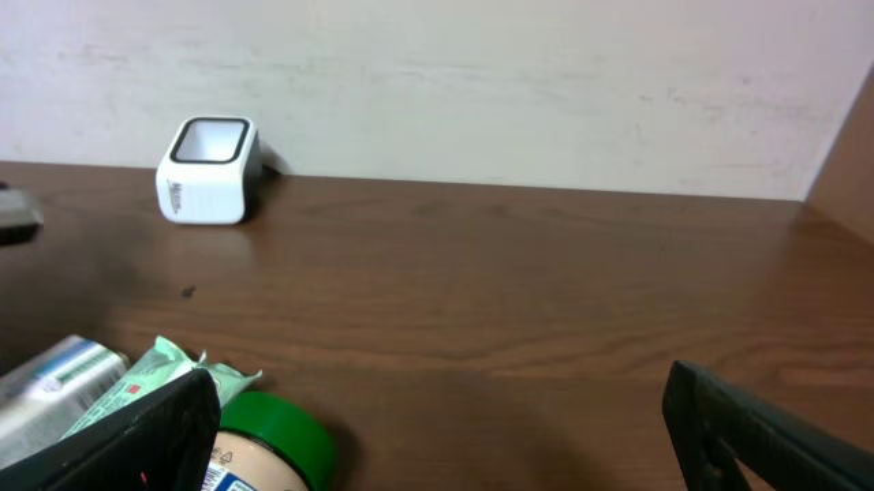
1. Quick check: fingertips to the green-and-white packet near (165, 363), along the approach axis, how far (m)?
About 0.144m
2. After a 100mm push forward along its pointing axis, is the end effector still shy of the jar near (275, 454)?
No
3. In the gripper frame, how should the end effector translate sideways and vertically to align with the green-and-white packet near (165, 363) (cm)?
16.6cm to the left and 10.9cm down
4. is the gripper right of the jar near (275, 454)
Yes
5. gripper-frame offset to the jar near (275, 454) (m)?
0.070m to the left, 0.094m down and 0.066m forward
